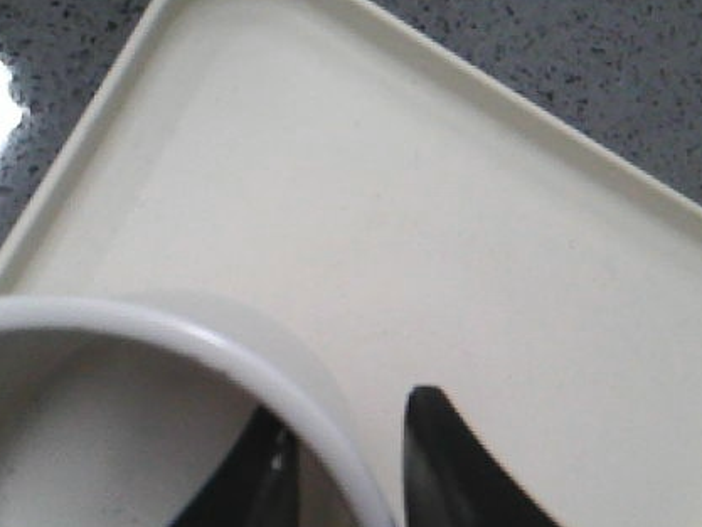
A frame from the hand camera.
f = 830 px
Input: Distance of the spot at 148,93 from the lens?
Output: ~21.4 centimeters
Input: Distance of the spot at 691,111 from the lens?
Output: ~27.4 centimeters
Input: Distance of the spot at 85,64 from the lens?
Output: ~21.3 centimeters
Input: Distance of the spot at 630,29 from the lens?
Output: ~27.2 centimeters
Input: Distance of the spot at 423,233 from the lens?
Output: ~23.5 centimeters
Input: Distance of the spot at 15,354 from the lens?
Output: ~15.5 centimeters
